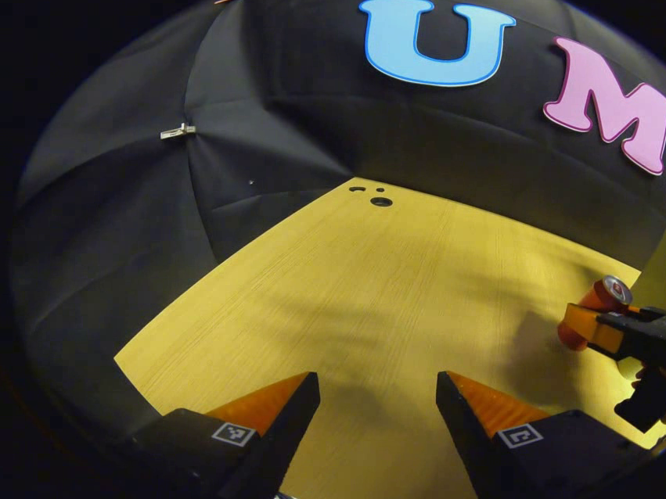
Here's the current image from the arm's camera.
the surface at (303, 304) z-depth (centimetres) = 32.2
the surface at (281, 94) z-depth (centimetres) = 54.1
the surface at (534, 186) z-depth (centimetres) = 41.7
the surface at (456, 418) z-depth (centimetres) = 8.6
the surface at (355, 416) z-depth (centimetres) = 19.4
